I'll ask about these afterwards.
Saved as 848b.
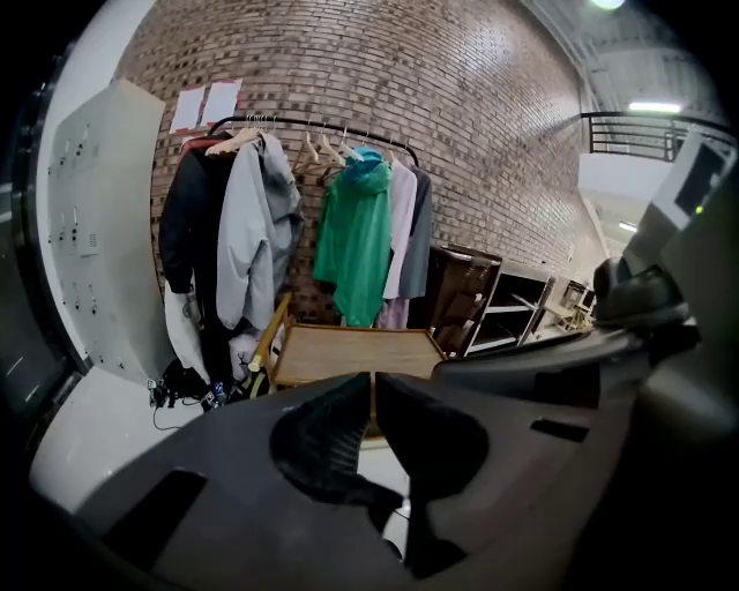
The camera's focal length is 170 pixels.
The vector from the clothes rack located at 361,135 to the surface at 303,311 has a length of 107.3 cm.
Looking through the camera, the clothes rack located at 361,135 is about 64.5 cm away.
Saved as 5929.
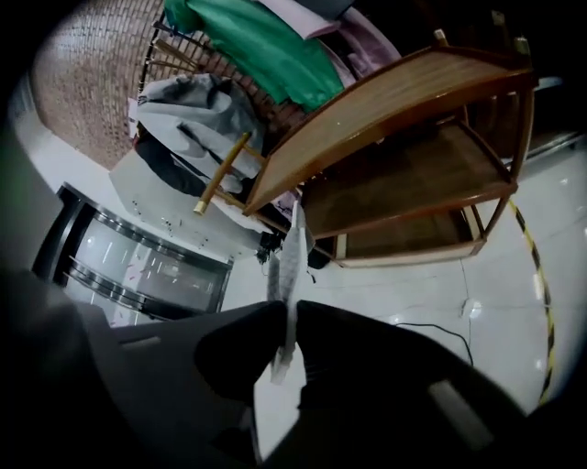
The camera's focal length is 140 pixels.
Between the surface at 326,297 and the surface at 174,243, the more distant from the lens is the surface at 174,243.
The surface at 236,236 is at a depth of 140.9 cm.
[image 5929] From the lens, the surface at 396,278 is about 55.2 cm away.
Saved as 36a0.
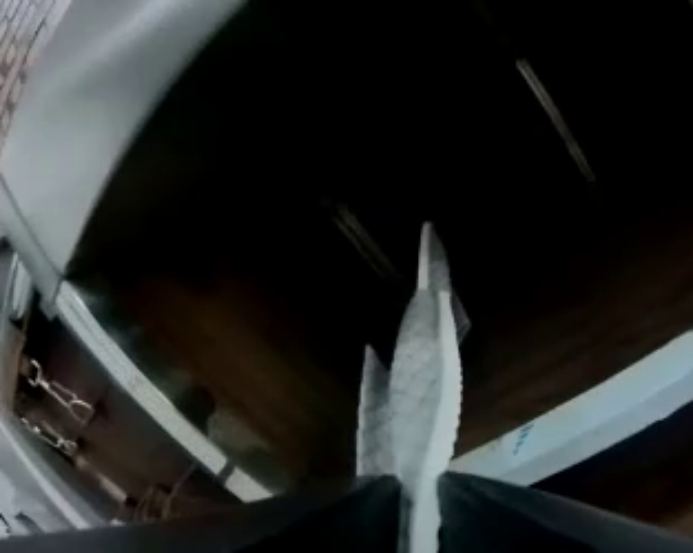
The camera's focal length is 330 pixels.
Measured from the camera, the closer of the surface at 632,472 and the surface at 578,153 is the surface at 632,472.
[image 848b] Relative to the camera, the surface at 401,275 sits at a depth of 72.5 cm.
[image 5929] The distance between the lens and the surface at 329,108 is 30.5 cm.
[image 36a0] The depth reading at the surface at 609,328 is 17.8 cm.
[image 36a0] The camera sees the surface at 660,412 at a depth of 12.1 cm.
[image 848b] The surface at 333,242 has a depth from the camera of 91.6 cm.
